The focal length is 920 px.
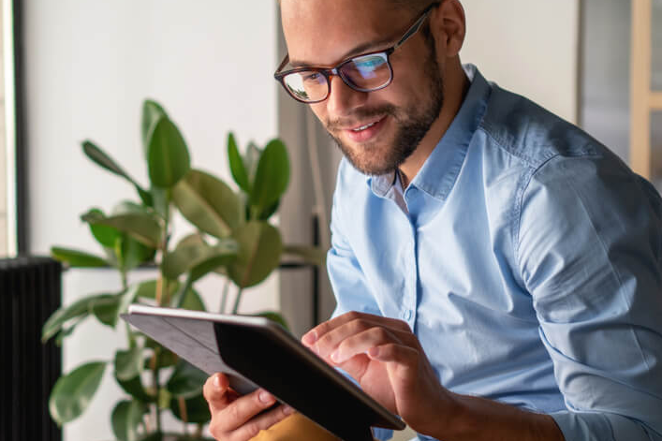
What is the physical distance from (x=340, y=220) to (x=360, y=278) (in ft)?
0.34

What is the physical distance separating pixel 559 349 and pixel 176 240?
1.90 meters

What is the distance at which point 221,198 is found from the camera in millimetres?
2353

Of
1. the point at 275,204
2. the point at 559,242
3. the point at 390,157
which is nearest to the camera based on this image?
the point at 559,242

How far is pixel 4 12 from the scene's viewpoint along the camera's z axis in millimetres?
2819

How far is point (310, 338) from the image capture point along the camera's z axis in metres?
1.02

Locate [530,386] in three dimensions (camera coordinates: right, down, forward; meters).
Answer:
(0.27, 0.22, 1.25)

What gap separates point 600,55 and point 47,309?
1.73 m

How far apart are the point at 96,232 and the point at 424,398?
1526 mm

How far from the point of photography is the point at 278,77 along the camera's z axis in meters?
1.27

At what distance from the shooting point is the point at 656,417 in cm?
102

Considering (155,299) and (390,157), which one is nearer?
(390,157)

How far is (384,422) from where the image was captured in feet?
3.05

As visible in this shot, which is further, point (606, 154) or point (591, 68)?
point (591, 68)

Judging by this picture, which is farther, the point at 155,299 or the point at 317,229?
the point at 317,229

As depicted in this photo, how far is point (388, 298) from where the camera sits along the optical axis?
56.0 inches

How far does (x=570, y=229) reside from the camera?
1.07 metres

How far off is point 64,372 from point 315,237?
0.90m

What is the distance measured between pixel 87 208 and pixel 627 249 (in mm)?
2120

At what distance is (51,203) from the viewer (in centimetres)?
288

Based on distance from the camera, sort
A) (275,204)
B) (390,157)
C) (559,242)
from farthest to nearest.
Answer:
(275,204) → (390,157) → (559,242)

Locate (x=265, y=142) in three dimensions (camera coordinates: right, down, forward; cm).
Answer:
(-20, -23, 277)

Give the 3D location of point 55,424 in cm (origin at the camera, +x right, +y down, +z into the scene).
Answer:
(-79, 59, 262)
